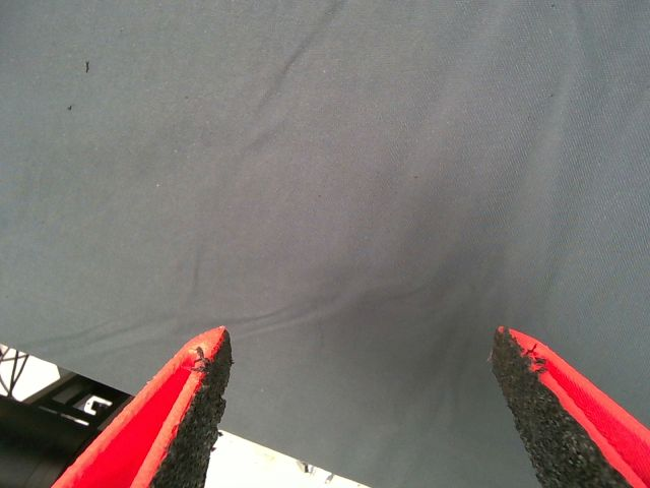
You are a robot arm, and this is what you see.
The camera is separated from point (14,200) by 210 mm.
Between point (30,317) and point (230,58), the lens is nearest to point (230,58).
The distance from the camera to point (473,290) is 214 mm.
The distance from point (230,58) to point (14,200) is 141 mm.
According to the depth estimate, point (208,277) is 218 mm from the camera.
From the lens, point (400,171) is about 198 mm away.
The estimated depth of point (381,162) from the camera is 197 mm.
